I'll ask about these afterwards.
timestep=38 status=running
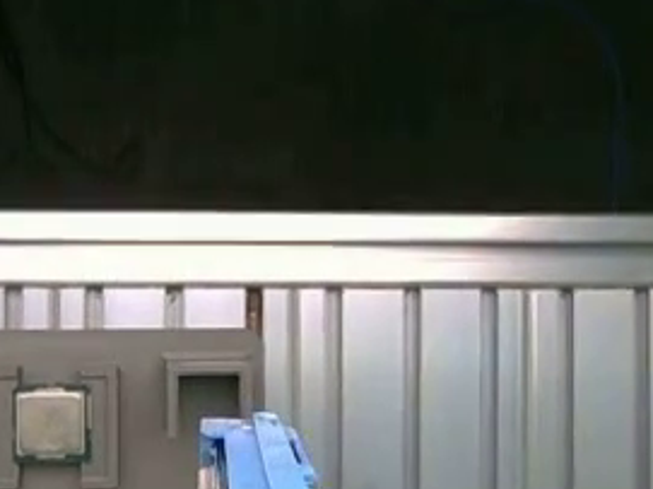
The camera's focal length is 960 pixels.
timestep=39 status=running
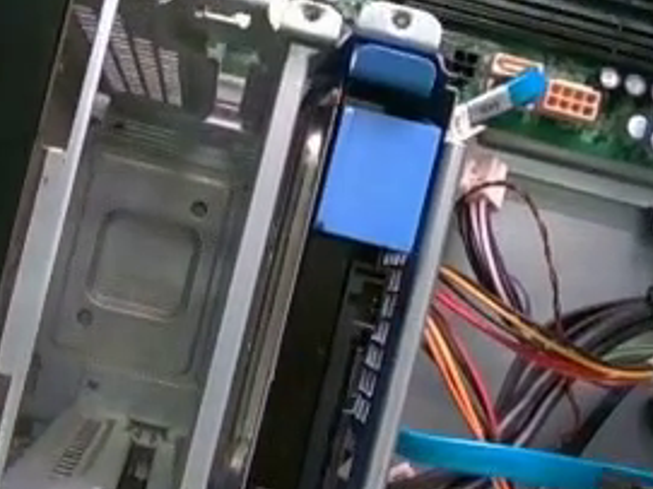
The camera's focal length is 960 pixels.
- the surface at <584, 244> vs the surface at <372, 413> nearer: surface at <372, 413>
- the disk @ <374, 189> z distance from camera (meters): 0.2
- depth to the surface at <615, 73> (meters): 0.3
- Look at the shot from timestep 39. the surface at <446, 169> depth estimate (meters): 0.2
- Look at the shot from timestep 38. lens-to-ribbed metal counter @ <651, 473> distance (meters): 0.5
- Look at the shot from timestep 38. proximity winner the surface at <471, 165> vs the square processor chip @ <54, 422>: square processor chip @ <54, 422>
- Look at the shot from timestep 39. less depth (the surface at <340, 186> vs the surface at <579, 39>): surface at <340, 186>
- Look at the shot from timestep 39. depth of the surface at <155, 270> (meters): 0.3
